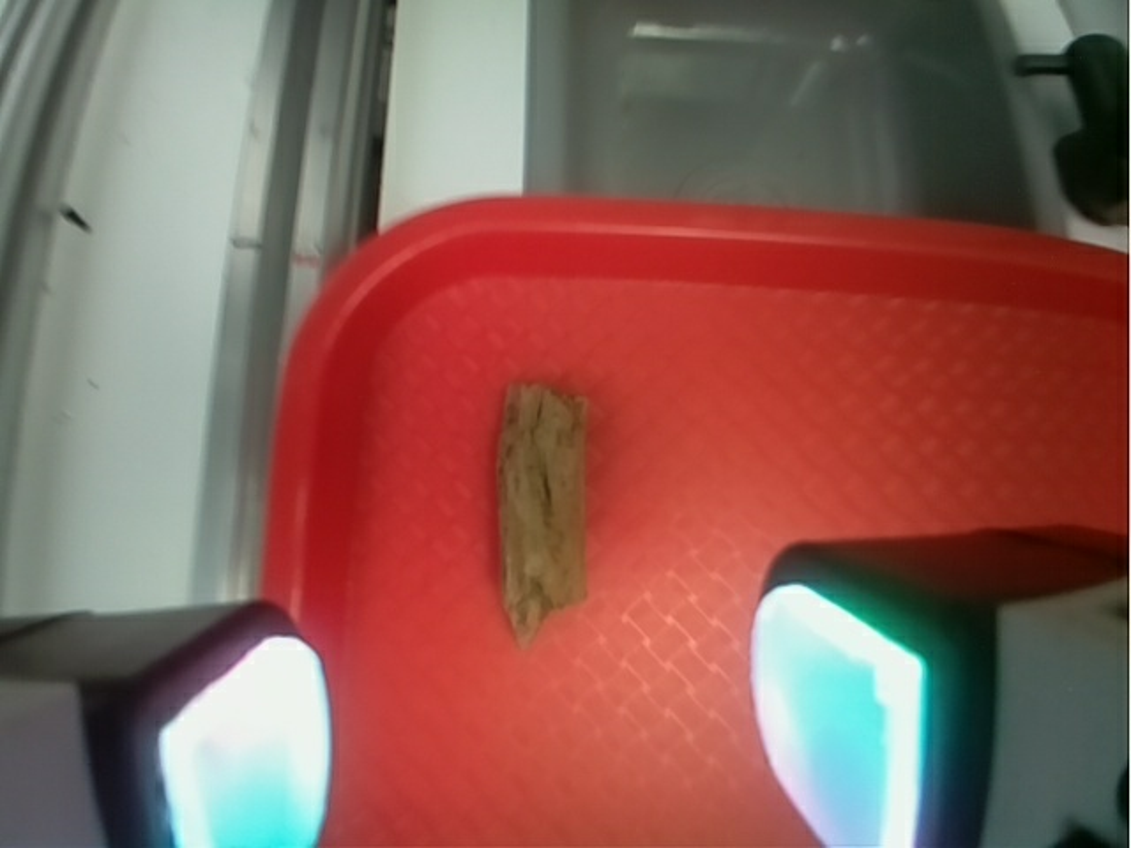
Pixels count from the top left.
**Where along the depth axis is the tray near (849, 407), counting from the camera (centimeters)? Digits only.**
15.3

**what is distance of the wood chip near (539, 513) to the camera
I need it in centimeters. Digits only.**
13.9

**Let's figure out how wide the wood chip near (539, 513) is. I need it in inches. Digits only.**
0.8

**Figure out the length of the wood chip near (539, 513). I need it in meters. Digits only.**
0.059

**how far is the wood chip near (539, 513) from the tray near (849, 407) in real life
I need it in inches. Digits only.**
3.5

